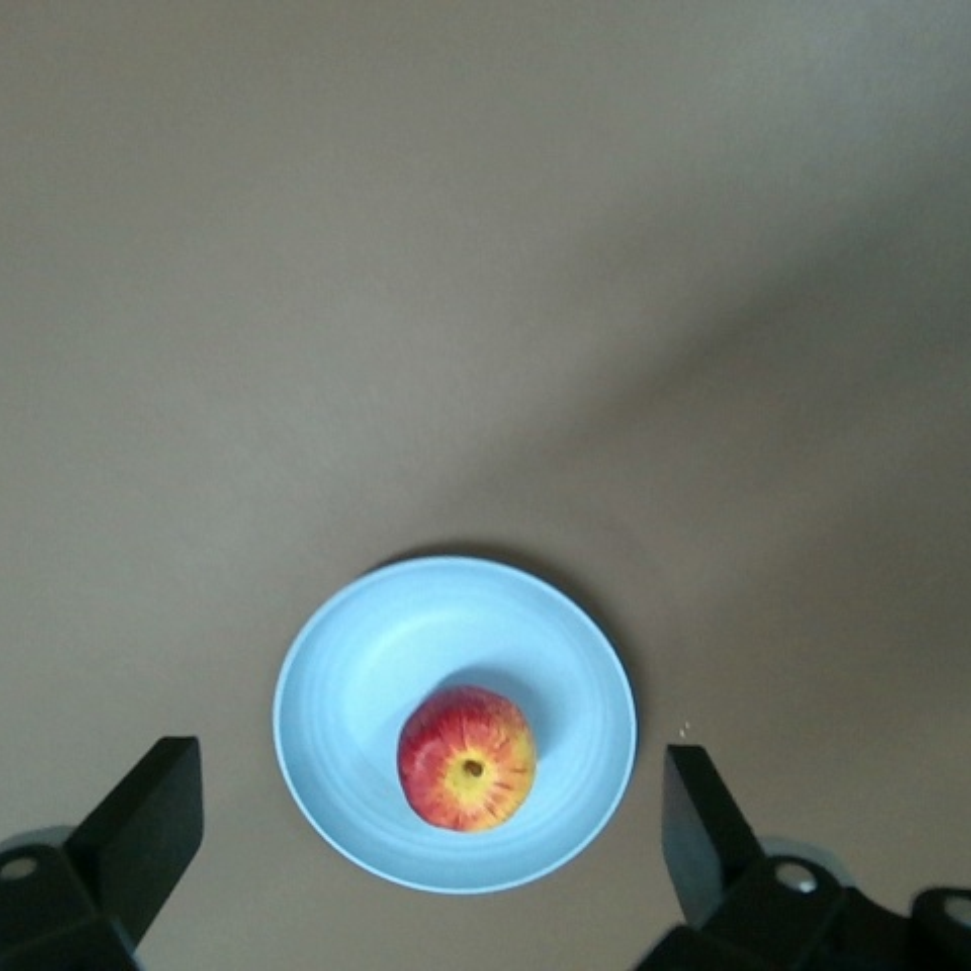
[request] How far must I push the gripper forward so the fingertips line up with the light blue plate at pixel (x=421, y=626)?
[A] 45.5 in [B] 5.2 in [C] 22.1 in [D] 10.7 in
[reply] [D]
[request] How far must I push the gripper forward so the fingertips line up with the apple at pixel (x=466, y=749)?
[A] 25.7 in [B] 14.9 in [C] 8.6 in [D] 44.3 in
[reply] [C]
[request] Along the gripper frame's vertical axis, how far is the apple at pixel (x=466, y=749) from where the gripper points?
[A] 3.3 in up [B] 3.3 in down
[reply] [B]
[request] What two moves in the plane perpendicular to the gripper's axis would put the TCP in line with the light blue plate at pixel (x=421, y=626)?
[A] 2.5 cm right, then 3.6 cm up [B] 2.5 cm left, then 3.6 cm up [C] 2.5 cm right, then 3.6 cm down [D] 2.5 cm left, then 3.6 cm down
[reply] [D]
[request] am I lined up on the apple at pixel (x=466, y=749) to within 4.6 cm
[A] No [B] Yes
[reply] [A]
